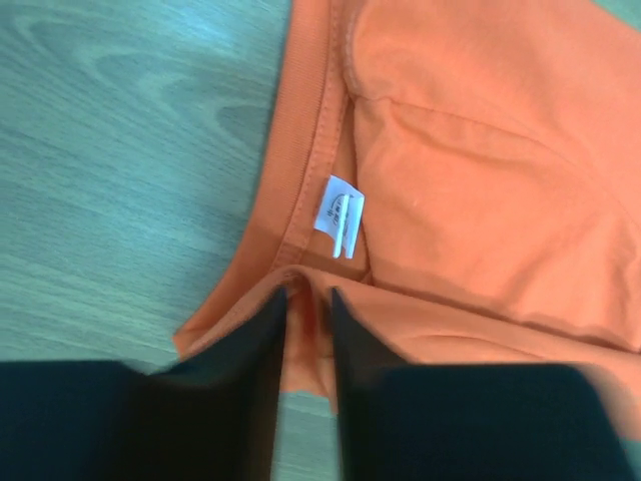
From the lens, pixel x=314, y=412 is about 8.7 inches away.
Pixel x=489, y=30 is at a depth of 6.2 inches.
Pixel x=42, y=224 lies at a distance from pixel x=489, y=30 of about 7.8 inches.
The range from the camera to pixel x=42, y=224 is 6.3 inches.
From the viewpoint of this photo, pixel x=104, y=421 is 1.2 inches away.
